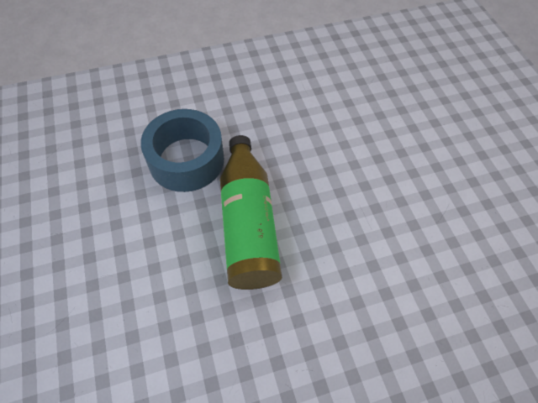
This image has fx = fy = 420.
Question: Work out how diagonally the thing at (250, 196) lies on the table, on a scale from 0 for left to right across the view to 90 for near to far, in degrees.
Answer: 83°

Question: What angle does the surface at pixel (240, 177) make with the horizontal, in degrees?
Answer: 8°

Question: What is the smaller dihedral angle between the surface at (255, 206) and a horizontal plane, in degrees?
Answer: 16°

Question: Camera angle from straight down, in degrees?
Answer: 30°

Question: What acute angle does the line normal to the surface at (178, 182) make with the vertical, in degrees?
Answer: 90°

